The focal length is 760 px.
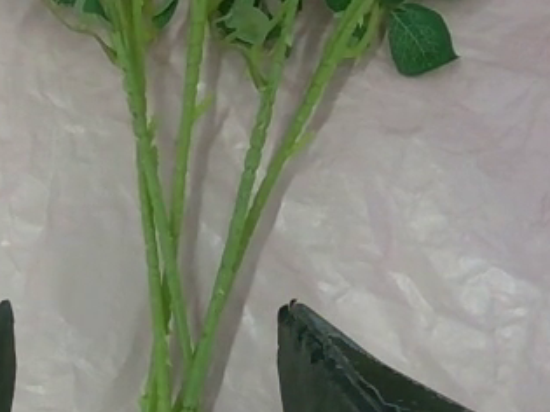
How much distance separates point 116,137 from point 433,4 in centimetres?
15.6

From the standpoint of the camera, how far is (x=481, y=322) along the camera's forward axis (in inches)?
11.74

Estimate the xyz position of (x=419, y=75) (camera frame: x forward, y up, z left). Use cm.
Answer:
(34.2, 5.6, -6.1)

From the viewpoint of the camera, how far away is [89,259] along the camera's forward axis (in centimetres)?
29.5

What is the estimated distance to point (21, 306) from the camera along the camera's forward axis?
28.4 centimetres

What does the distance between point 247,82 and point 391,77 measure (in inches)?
2.46

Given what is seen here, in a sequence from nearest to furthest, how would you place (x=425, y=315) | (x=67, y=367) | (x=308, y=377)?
(x=308, y=377)
(x=67, y=367)
(x=425, y=315)

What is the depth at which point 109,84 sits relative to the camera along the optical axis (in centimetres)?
32.7

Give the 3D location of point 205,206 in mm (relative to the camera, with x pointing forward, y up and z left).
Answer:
(307, 0, 29)

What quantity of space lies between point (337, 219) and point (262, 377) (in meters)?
0.071

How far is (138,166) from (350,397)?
0.687ft

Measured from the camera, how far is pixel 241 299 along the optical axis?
0.295 metres

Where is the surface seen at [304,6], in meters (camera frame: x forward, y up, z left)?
(0.349, 0.090, -0.012)

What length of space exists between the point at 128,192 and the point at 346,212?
8.9cm

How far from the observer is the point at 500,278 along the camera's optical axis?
0.998 ft

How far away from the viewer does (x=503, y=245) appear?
309 millimetres

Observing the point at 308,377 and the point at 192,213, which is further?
the point at 192,213

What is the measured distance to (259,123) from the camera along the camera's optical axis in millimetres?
295

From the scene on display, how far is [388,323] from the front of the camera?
0.298 metres

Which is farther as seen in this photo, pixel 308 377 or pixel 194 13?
pixel 194 13

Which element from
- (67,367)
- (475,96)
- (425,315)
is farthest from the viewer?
(475,96)

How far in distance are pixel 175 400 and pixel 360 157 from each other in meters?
0.125
